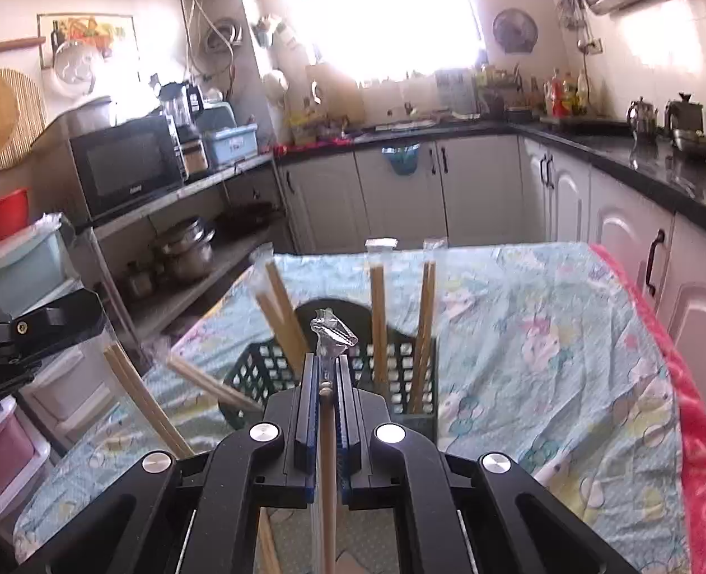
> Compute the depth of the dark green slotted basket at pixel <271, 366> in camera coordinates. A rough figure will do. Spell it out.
one foot
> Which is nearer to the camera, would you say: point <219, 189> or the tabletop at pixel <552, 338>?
the tabletop at pixel <552, 338>
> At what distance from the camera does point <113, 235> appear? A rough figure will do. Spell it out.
four feet
